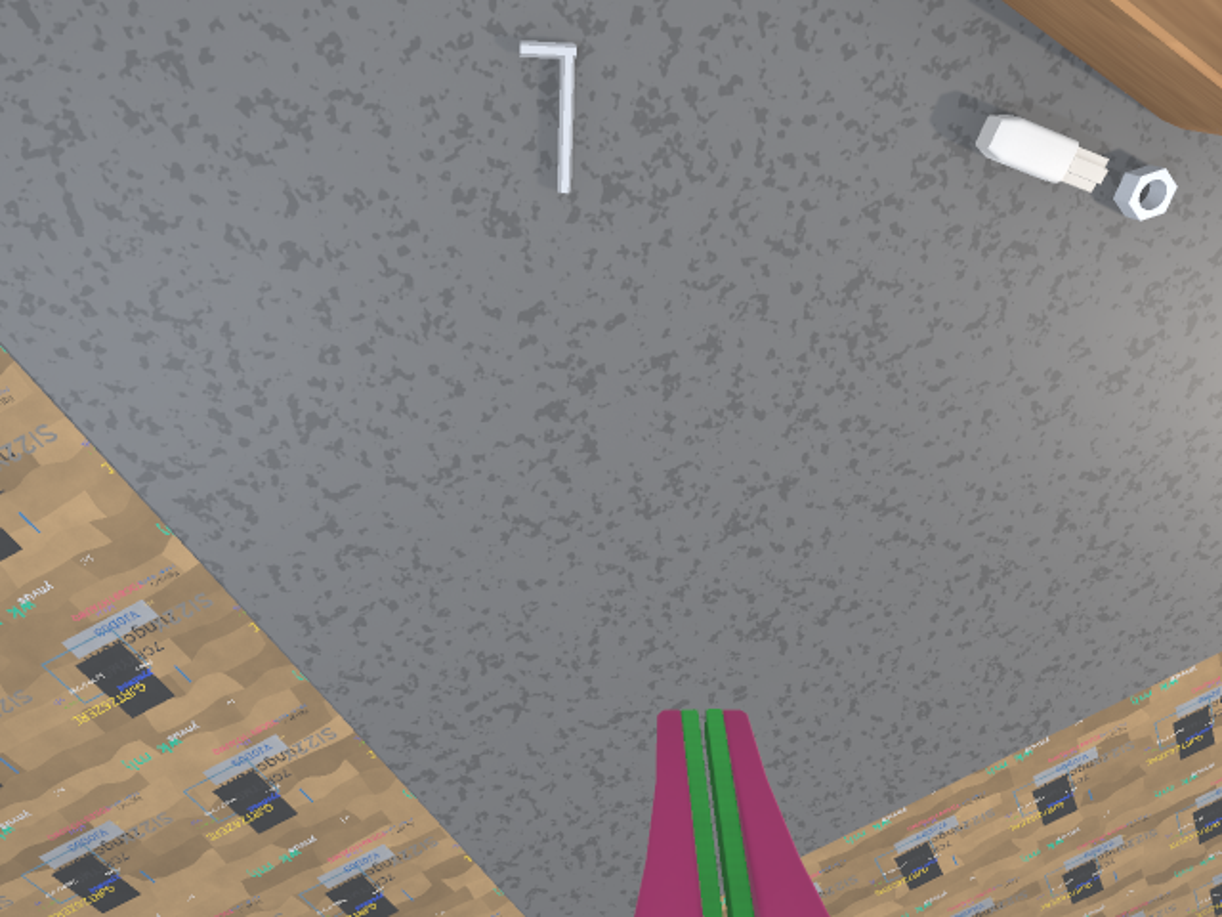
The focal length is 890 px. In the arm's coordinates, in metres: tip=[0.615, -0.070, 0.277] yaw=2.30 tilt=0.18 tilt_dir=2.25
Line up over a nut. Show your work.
Nut: pixel (1154, 197)
Going straight down, the gripper lands at: (536, 278)
Error right in the picture ≈ 0.224 m
Error up in the picture ≈ 0.018 m
Picture right, in the arm's axes = (cos(yaw), sin(yaw)) = (cos(2.30), sin(2.30)) = (-0.666, 0.746)
Picture up, in the arm's axes = (-sin(yaw), cos(yaw)) = (-0.746, -0.666)
Move = error right · picture right + error up · picture up = 0.224 · (-0.666, 0.746) + 0.018 · (-0.746, -0.666) = (-0.163, 0.155) m
Goal = tip + move = (0.615, -0.070) + (-0.163, 0.155) = (0.452, 0.085) m
Distance to move = √((-0.163)² + 0.155²) = 0.225 m
Lined up already (within 0.02 m)? 0.225 ≥ 0.02, so no
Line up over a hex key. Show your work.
Hex key: pixel (566, 100)
Going straight down, the gripper lands at: (536, 278)
Error right in the picture ≈ 0.011 m
Error up in the picture ≈ 0.056 m
Picture right, in the arm's axes = (cos(yaw), sin(yaw)) = (cos(2.30), sin(2.30)) = (-0.666, 0.746)
Picture up, in the arm's axes = (-sin(yaw), cos(yaw)) = (-0.746, -0.666)
Move = error right · picture right + error up · picture up = 0.011 · (-0.666, 0.746) + 0.056 · (-0.746, -0.666) = (-0.049, -0.029) m
Goal = tip + move = (0.615, -0.070) + (-0.049, -0.029) = (0.566, -0.099) m
Distance to move = √((-0.049)² + (-0.029)²) = 0.057 m
Lined up already (within 0.02 m)? 0.057 ≥ 0.02, so no
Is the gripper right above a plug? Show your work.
Plug: pixel (1039, 151)
Going straight down, the gripper lands at: (536, 278)
Error right in the picture ≈ 0.168 m
Error up in the picture ≈ 0.036 m
Picture right, in the arm's axes = (cos(yaw), sin(yaw)) = (cos(2.30), sin(2.30)) = (-0.666, 0.746)
Picture up, in the arm's axes = (-sin(yaw), cos(yaw)) = (-0.746, -0.666)
Move = error right · picture right + error up · picture up = 0.168 · (-0.666, 0.746) + 0.036 · (-0.746, -0.666) = (-0.139, 0.101) m
Goal = tip + move = (0.615, -0.070) + (-0.139, 0.101) = (0.476, 0.031) m
Distance to move = √((-0.139)² + 0.101²) = 0.172 m
Lined up (within 0.02 m)? 0.172 ≥ 0.02, so no
